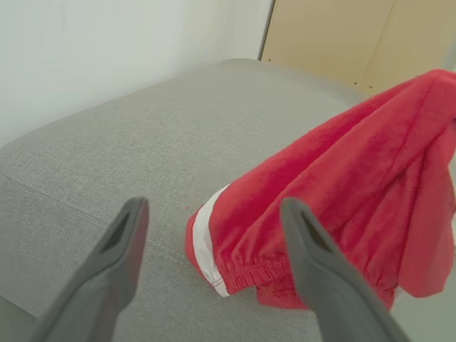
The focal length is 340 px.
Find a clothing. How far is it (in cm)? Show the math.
Location: (365, 167)
Edges: (315, 128), (397, 285)
Span in pixels = √((397 − 315)² + (285 − 128)²) = 177 px
Physical span ≈ 11.5 cm
Depth = focal length × physical span / span in pixels = 340 × 11.5 / 177 = 22.1 cm
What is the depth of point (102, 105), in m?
0.638
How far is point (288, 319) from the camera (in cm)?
34.9
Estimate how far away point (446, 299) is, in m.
0.838
